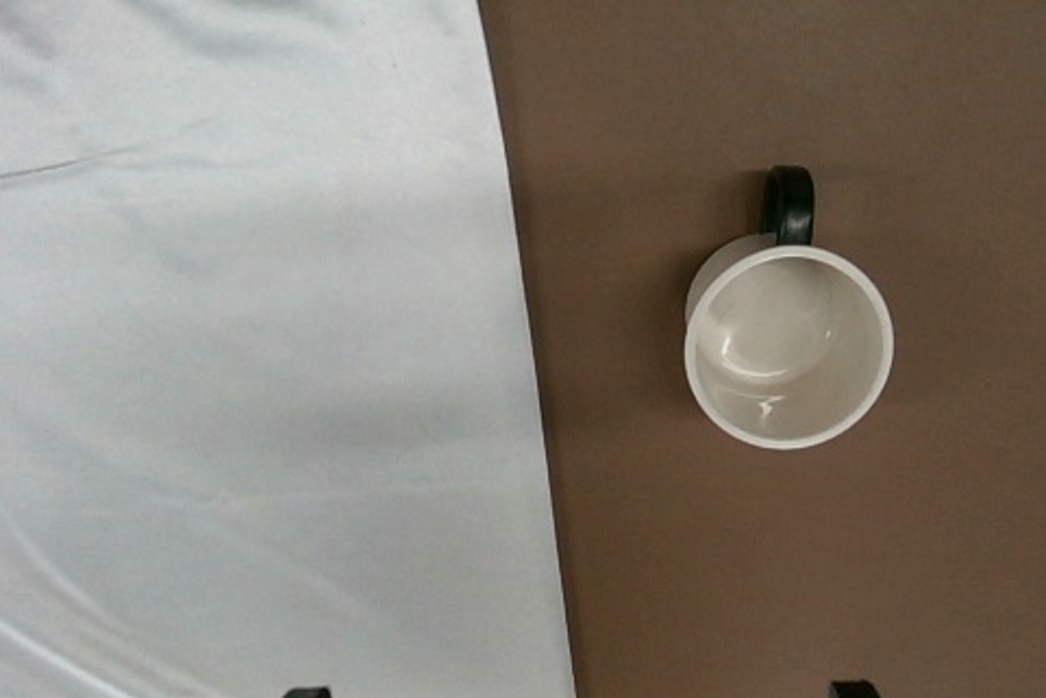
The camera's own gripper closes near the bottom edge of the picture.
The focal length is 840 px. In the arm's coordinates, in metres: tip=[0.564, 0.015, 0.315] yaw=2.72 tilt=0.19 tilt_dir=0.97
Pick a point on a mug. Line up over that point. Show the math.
Mug: pixel (788, 342)
Spot straight below the gripper: (633, 330)
Offset right in the image: about 0.084 m
Offset up in the image: about -0.007 m
Image right, in the arm's axes = (cos(yaw), sin(yaw)) = (cos(2.72), sin(2.72)) = (-0.912, 0.409)
Image up, in the arm's axes = (-sin(yaw), cos(yaw)) = (-0.409, -0.912)
Move = offset right * image right + offset up * image up = 0.084 * (-0.912, 0.409) + (-0.007) * (-0.409, -0.912) = (-0.074, 0.041) m
Target = tip + move = (0.564, 0.015) + (-0.074, 0.041) = (0.490, 0.056) m
Length of the move = sqrt((-0.074)^2 + 0.041^2) = 0.085 m
Lined up before moving (within 0.02 m)? 0.085 >= 0.02, so no
